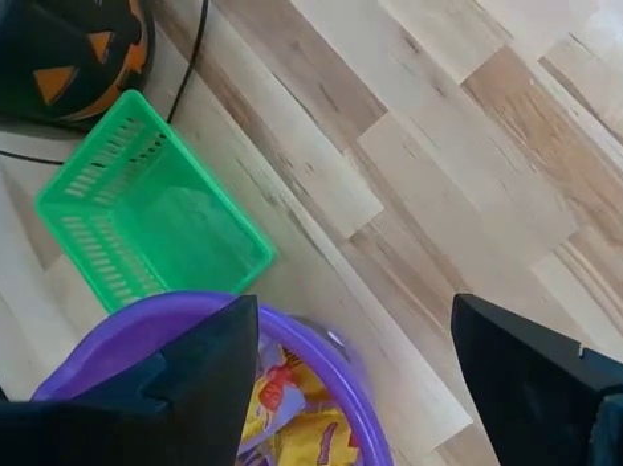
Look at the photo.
**Question:** In gripper-forward terms, how far away is the black bucket seen at (3, 64) from the tips?
**Answer:** ~14.7 cm.

**Question:** by how far is the round translucent purple bucket seen at (153, 319) above or below the gripper axis in the wrist cam image
**Answer:** Down: 4.5 cm.

**Question:** Self-check: in my camera frame, up or down to aim at the black bucket seen at (3, 64)?
**Answer:** Up.

**Question:** What left-right shift would put the TCP in line with the round translucent purple bucket seen at (153, 319)?
**Answer:** Left: 8.6 cm.

**Question:** What is the forward (approach-axis) distance from the jaw tips to the round translucent purple bucket seen at (153, 319)?
**Answer:** ~7.0 cm.

**Question:** which way to nudge the arm for the black bucket seen at (3, 64), left or right
**Answer:** Left.

